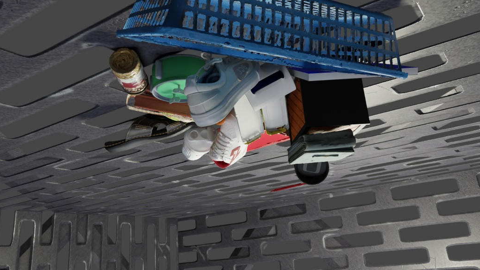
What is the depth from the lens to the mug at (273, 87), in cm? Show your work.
Opposite edges: (245, 95), (289, 72)
Actual size across the view ~ 10.0 cm
Apparent size = sqrt((289 - 245)**2 + (95 - 72)**2) = 50 px
Focal length ~ 430 px
Depth = focal length * actual size / apparent size = 430 * 10.0 / 50 = 86.0 cm
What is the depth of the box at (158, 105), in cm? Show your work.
Opposite edges: (126, 96), (190, 111)
Actual size across the view ~ 14.2 cm
Apparent size = sqrt((190 - 126)**2 + (111 - 96)**2) = 66 px
Depth = focal length * actual size / apparent size = 430 * 14.2 / 66 = 92.5 cm
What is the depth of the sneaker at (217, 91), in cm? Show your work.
Opposite edges: (190, 113), (258, 62)
Actual size across the view ~ 15.2 cm
Apparent size = sqrt((258 - 190)**2 + (113 - 62)**2) = 85 px
Depth = focal length * actual size / apparent size = 430 * 15.2 / 85 = 76.9 cm
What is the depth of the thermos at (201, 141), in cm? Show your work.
Opposite edges: (183, 138), (215, 138)
Actual size across the view ~ 9.7 cm
Apparent size = 215 - 183 = 32 px
Depth = focal length * actual size / apparent size = 430 * 9.7 / 32 = 130.3 cm
